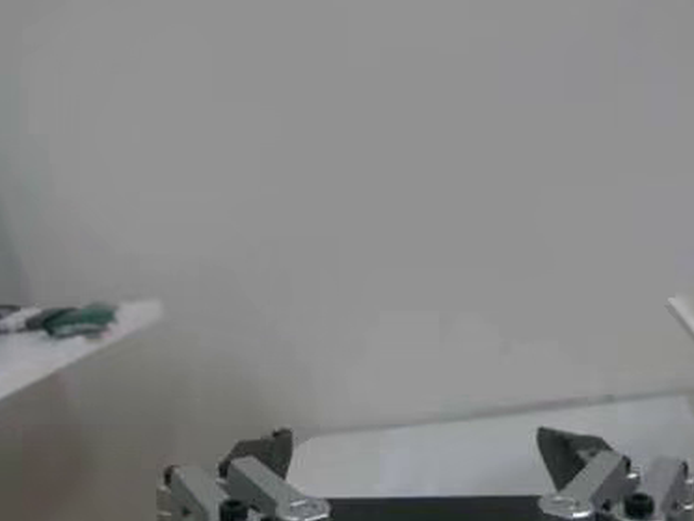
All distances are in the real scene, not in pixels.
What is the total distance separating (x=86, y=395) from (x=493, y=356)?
1.704 ft

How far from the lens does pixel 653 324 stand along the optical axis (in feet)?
2.077

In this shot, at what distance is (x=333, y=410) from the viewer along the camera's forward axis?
0.728 metres

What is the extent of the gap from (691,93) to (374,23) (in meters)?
0.322

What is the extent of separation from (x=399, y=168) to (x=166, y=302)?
1.061ft

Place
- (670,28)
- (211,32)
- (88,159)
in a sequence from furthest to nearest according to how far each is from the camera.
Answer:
(88,159) > (211,32) > (670,28)

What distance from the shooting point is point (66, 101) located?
2.419 feet

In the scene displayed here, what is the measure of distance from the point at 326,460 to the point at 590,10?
0.533 metres

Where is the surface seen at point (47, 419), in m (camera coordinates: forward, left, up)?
(0.817, 0.395, -0.211)

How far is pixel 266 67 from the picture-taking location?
2.226ft

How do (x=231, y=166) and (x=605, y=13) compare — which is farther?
(x=231, y=166)

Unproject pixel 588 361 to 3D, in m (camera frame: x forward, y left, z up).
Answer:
(0.654, -0.266, -0.111)

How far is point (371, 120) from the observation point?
2.178 ft

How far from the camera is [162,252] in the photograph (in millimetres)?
743

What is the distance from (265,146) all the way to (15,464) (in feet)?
1.842

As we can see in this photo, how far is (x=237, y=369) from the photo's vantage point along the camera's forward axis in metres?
0.747

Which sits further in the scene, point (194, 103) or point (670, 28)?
point (194, 103)

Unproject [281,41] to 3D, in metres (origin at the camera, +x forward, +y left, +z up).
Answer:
(0.670, 0.068, 0.230)

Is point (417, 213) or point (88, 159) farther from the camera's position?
point (88, 159)

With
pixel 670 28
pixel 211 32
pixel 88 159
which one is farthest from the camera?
pixel 88 159

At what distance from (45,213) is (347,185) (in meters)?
0.377

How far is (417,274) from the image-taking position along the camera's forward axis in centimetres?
68.0

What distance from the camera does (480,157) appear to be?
0.646 m
